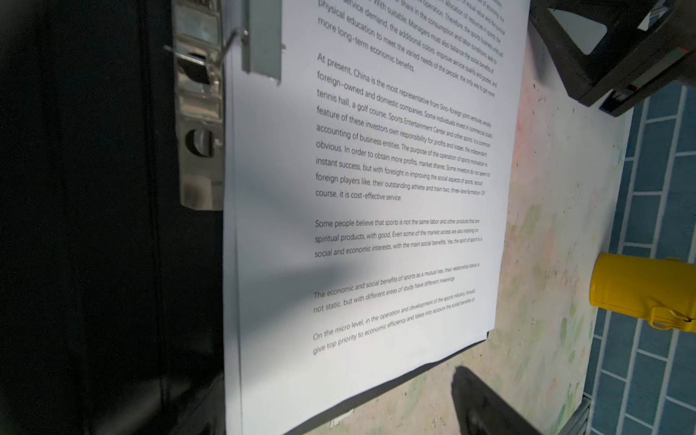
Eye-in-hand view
Does the metal spine clip at x=199, y=112 need to move down or up in the image so that it reaches the files at x=376, y=189?
down
The metal spine clip at x=199, y=112 is where the files at x=376, y=189 has to end up. Which way does it move, left or right?
left
Is the files at x=376, y=189 closer to the camera than the metal spine clip at x=199, y=112? Answer closer if so, farther if not.
farther
